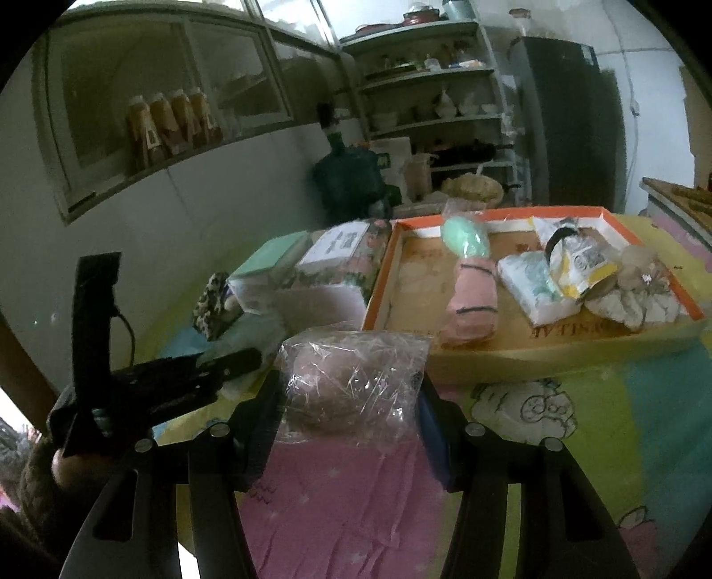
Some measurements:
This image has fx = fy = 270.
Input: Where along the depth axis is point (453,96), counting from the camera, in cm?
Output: 140.4
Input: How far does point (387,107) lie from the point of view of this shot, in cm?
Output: 165.5
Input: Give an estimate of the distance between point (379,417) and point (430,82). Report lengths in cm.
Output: 219.4
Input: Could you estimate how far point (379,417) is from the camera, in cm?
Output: 9.8
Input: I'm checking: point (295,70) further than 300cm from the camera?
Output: no
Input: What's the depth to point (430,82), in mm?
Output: 1437
